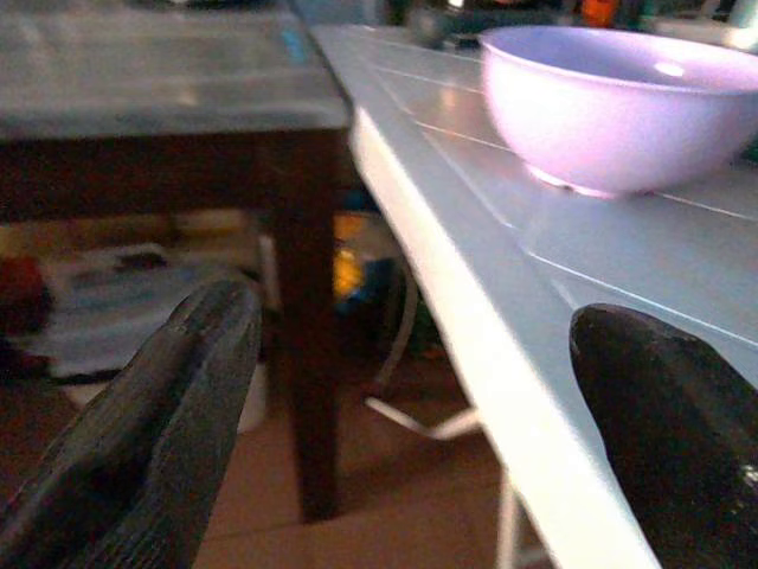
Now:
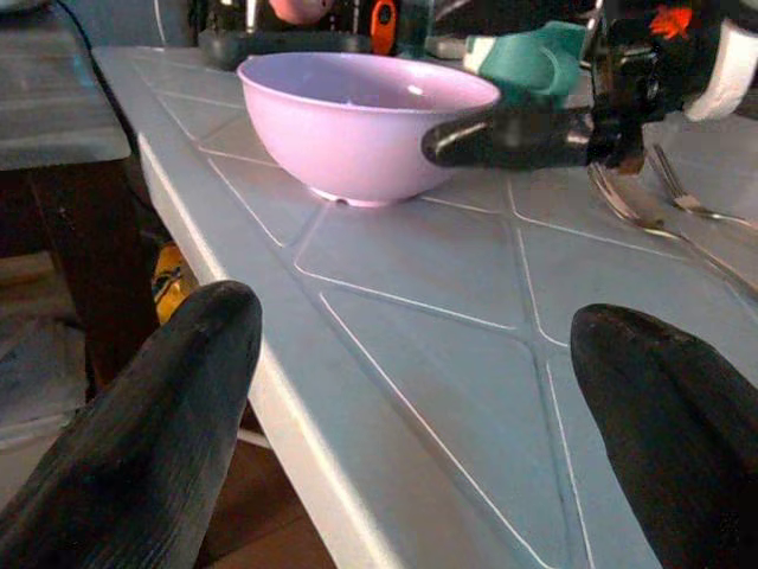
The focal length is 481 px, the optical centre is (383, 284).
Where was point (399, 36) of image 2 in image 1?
[617, 14]
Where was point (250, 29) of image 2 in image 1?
[455, 7]
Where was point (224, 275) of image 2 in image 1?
[453, 249]
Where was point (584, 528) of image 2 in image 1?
out of view
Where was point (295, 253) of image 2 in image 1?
[524, 235]
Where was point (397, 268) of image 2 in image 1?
[639, 266]
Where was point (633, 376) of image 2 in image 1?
on the gripper
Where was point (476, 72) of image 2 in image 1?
[748, 51]
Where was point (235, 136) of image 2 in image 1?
[448, 113]
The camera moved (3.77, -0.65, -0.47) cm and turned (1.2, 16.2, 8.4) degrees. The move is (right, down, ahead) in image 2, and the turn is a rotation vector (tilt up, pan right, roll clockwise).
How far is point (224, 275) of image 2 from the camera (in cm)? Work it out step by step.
Match in image 1: (453, 249)
Lens distortion: small
Without the rotation = (453, 249) rotated by (-1.2, -16.2, -8.4) degrees = (311, 259)
Disparity in x = 311 - 224 = 87 px
Pixels from centre = 311 - 383 = -72 px
Depth = (focal length · move right - pixels from centre · move ahead) / disparity = (481 · 3.77 - (-72) · (-0.47)) / 87 = (1813.37 - 33.84) / 87 = 1779.53 / 87 = 20.5 cm
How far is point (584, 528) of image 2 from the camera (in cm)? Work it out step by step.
Match in image 1: out of view, so can't triangulate
Depth ≈ 12.6 cm
